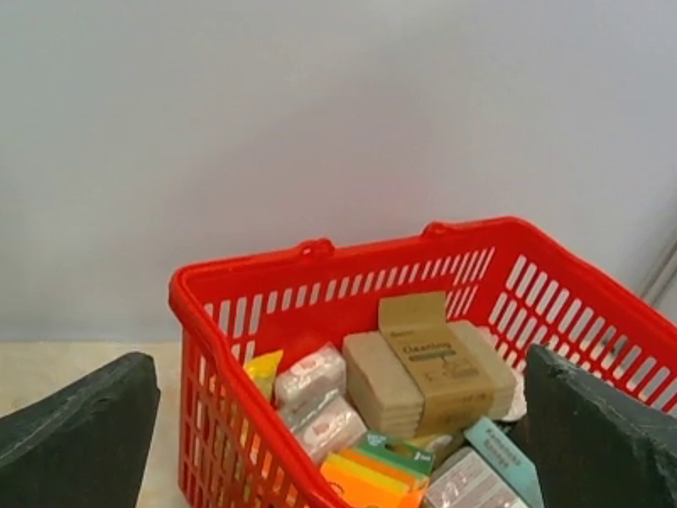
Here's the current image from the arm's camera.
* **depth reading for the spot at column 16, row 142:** 0.606 m
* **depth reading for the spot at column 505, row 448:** 0.586 m
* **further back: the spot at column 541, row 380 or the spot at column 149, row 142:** The spot at column 149, row 142
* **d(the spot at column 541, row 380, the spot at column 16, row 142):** 0.595 m
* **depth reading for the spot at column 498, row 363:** 0.647 m
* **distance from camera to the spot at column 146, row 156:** 0.655 m
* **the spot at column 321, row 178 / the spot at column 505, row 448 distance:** 0.343 m
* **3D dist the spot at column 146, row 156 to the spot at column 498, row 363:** 0.404 m
